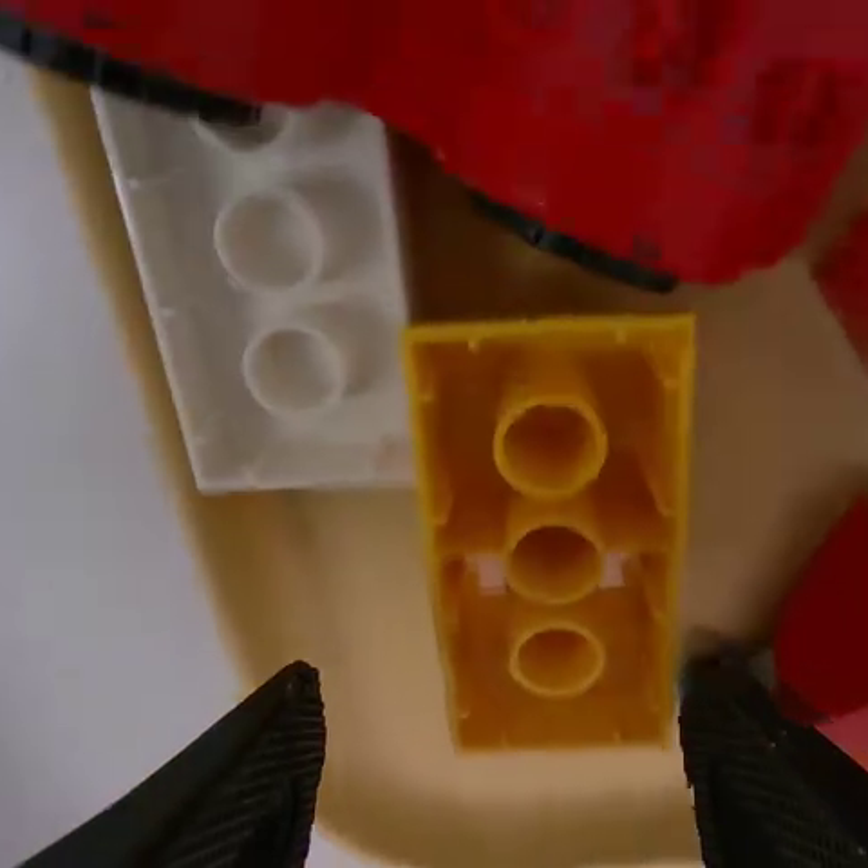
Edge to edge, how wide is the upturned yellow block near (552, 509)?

3.2 centimetres.

